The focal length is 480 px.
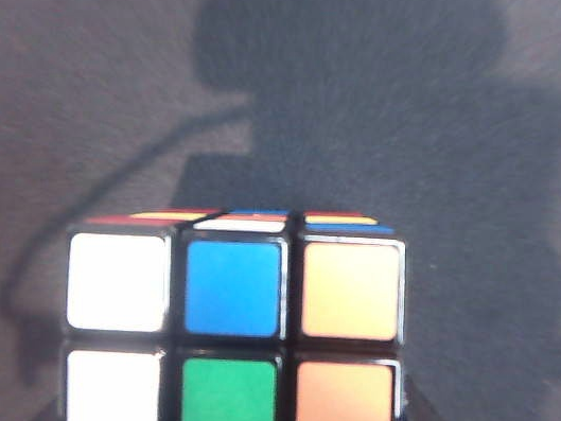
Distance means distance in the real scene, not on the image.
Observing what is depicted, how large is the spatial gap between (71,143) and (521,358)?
0.143 metres

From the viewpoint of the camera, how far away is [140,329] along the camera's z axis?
0.265 feet

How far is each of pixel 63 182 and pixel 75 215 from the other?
0.033 feet

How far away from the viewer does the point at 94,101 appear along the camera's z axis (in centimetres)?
13.8

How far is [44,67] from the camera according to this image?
0.452ft

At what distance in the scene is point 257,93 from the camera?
0.439 ft

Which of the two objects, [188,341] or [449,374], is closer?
[188,341]

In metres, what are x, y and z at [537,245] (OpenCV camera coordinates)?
(0.071, 0.010, 0.133)

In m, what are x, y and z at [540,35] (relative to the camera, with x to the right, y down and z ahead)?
(0.069, -0.047, 0.126)

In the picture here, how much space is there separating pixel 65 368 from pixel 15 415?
94 millimetres

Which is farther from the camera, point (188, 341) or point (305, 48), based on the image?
point (305, 48)

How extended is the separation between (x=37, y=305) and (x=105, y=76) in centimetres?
7.1

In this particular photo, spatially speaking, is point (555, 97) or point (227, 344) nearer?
point (227, 344)

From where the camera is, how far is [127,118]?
138mm

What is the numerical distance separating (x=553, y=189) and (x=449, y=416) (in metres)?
0.071

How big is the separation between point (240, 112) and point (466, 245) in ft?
0.242

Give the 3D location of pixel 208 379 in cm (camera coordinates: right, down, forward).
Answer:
(-1.2, 2.7, 8.0)

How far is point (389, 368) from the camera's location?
0.077m

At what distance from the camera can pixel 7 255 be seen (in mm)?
147

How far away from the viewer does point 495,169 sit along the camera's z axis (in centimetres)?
13.2

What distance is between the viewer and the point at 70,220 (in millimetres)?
144
